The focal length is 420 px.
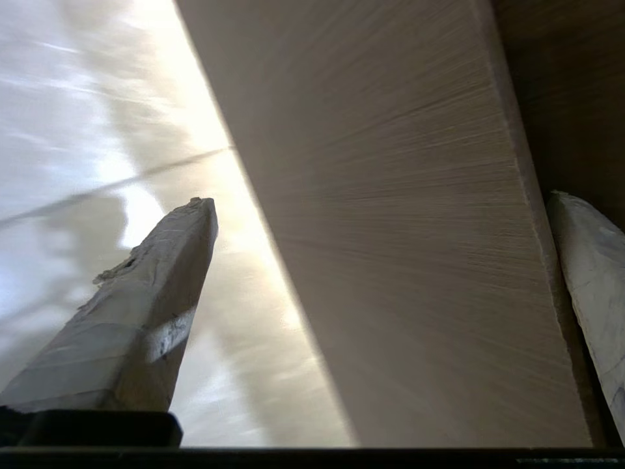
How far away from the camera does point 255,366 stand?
526 mm

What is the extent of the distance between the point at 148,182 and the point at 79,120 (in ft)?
0.298

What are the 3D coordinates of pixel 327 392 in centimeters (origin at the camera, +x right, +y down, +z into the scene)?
(2.2, 20.9, 55.4)

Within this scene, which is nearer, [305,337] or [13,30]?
[13,30]

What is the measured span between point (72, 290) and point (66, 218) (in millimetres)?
79

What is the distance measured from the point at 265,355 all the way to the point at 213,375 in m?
0.066

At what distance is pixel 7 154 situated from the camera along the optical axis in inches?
17.68

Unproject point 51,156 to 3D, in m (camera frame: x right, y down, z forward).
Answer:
(-0.271, -0.082, 0.457)

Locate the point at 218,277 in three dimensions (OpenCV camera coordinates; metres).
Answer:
(-0.110, 0.051, 0.509)

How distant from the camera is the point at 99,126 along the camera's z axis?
462mm

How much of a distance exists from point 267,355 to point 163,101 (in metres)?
0.319

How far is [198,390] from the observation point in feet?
1.688

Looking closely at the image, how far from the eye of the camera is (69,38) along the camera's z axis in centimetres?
44.7

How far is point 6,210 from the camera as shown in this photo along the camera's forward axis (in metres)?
0.455

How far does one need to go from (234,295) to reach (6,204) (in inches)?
9.94

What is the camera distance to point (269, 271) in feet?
1.694

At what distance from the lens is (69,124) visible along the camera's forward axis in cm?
45.7

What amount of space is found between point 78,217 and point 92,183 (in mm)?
40

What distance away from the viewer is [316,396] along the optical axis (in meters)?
0.548
